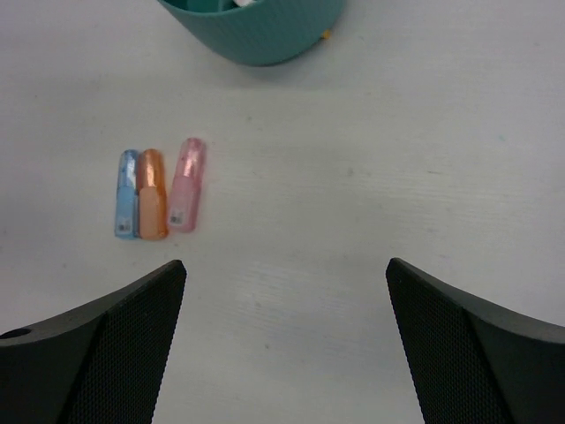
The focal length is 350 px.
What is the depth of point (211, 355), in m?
0.31
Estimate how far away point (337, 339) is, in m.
0.28
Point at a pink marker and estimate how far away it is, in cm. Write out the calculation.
Position in the image: (183, 198)
Edge pixels: (179, 231), (193, 138)
Size in the image = sqrt((193 - 179)^2 + (231 - 138)^2) = 94 px
Physical size ≈ 8.3 cm
Depth = focal length * physical size / size in the image = 350 * 8.3 / 94 = 30.9 cm
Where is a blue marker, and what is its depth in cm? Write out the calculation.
Position in the image: (126, 224)
Edge pixels: (126, 150), (126, 238)
Size in the image = 238 - 150 = 88 px
Physical size ≈ 8.3 cm
Depth = focal length * physical size / size in the image = 350 * 8.3 / 88 = 33.0 cm
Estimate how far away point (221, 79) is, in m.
0.31
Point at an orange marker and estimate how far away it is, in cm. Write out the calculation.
Position in the image: (150, 165)
Edge pixels: (151, 149), (153, 239)
Size in the image = sqrt((153 - 151)^2 + (239 - 149)^2) = 90 px
Physical size ≈ 8.4 cm
Depth = focal length * physical size / size in the image = 350 * 8.4 / 90 = 32.7 cm
